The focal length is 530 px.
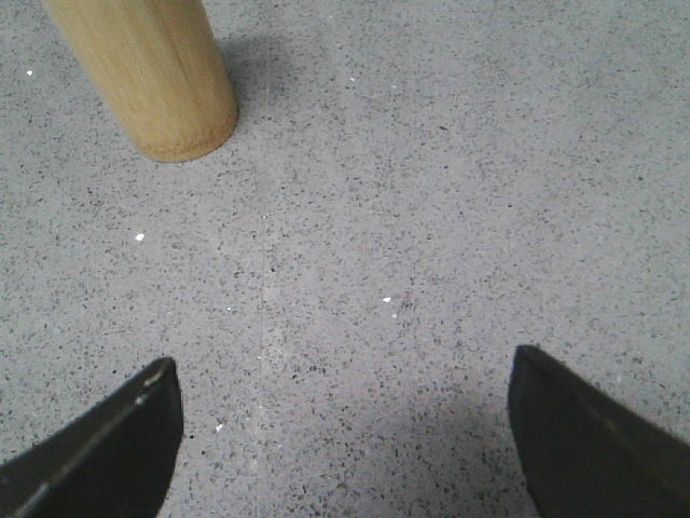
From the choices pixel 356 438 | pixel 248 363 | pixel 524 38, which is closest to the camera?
pixel 356 438

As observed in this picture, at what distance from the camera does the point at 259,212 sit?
1.115ft

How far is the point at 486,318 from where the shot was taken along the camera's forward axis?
0.29m

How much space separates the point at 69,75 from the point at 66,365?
0.24m

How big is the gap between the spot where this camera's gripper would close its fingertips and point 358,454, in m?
0.16

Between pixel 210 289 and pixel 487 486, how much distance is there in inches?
7.14

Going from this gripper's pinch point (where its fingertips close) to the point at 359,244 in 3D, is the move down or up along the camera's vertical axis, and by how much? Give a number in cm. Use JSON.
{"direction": "up", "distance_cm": 3.3}

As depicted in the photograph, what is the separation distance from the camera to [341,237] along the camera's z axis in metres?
0.33

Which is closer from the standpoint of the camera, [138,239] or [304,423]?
[304,423]

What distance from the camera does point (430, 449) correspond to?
0.26 m

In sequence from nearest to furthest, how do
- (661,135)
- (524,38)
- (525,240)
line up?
(525,240) < (661,135) < (524,38)

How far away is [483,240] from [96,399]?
0.23 meters

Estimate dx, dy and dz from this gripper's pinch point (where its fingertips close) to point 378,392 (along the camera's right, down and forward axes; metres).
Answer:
(0.017, 0.044, 0.161)

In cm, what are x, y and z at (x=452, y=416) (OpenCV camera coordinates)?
(5.6, 8.6, 26.9)

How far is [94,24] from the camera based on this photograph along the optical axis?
263mm

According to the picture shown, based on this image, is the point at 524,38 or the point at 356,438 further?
the point at 524,38

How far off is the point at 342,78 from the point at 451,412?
251 millimetres

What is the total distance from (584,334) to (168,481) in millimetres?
244

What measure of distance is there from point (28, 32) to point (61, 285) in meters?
0.26

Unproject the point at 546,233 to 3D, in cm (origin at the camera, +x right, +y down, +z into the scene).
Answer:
(12.2, -0.8, 31.8)

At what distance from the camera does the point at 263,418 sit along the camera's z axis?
0.28m

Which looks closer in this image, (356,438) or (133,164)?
(356,438)

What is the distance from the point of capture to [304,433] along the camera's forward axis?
27.0 centimetres

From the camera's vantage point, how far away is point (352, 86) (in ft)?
1.28

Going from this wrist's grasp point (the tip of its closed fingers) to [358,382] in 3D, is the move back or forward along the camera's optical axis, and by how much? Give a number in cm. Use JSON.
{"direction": "forward", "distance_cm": 16.4}

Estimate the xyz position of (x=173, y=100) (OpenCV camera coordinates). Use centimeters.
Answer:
(-10.0, -8.6, 31.6)

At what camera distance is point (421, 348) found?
28.8 centimetres
